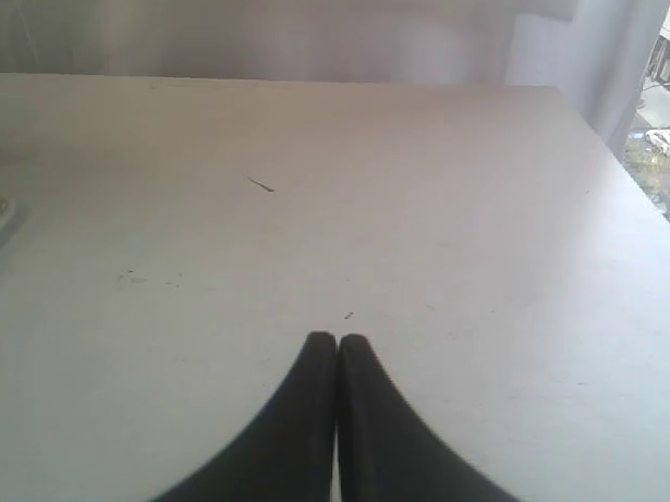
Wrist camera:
In this photo, of the point at [191, 54] and the desk at [426, 206], the more distant one is the point at [191, 54].
Seen from the camera, the point at [284, 451] lies at a depth of 7.3 centimeters.
As far as I can tell, the point at [613, 437] is 28.0 centimeters from the camera.
Comparing how far the point at [184, 17] and the point at [406, 369] are from the camera, the farther is the point at [184, 17].
Comparing how far the point at [374, 458] and the point at [544, 402] are from the camera, the nearer is the point at [374, 458].
